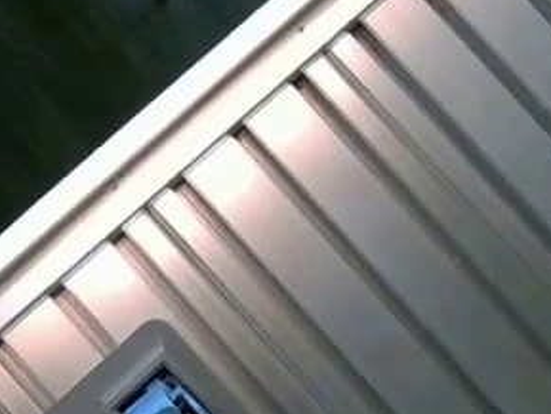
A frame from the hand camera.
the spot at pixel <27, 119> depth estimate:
1.127m.
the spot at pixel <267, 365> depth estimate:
0.363m.
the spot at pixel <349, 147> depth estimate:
0.387m.
